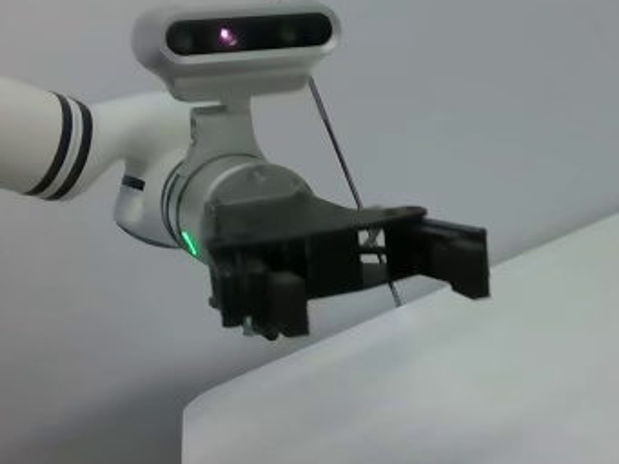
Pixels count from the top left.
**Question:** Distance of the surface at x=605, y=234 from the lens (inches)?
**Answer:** 34.8 inches.

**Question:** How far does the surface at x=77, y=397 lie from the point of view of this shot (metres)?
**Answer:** That's 0.879 metres.

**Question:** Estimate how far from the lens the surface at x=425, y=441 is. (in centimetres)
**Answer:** Around 66.0 centimetres.

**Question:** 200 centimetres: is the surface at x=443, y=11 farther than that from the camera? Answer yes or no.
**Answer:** no

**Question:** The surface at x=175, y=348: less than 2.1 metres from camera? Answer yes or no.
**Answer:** yes

